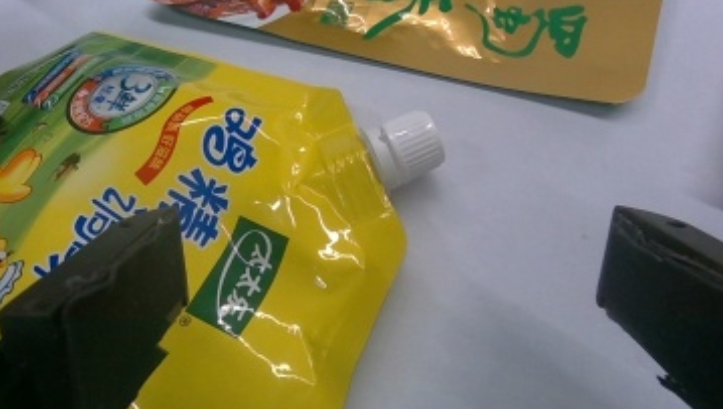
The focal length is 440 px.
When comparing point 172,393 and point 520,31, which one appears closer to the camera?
point 172,393

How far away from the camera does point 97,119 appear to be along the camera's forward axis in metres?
0.154

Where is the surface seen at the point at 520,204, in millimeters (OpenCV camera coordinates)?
(52, 0, 146)

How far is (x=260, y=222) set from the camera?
0.440 ft

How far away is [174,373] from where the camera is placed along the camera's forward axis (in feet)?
0.384

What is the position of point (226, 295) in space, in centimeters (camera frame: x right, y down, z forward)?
(-4.0, 2.6, 12.8)

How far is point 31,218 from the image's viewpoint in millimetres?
137

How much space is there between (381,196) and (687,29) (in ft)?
0.486

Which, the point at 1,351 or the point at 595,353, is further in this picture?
the point at 595,353

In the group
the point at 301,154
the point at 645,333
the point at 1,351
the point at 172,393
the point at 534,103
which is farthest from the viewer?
the point at 534,103

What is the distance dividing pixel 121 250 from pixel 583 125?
0.151 meters

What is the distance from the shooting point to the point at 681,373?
0.072 metres

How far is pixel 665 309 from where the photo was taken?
7.3 cm

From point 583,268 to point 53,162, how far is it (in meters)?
0.176

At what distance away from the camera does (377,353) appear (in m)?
0.128

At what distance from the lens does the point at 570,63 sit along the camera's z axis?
166mm

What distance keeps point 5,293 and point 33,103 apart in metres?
0.080

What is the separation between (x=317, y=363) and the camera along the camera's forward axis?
11.7 cm

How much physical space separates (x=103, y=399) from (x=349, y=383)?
7.1 cm

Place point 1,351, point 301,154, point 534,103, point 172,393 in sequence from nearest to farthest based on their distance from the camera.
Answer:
point 1,351, point 172,393, point 301,154, point 534,103

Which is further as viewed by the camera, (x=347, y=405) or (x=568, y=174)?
(x=568, y=174)

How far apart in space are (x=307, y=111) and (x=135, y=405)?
4.05 inches

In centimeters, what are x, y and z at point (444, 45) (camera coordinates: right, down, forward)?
(3.4, -6.6, 18.1)
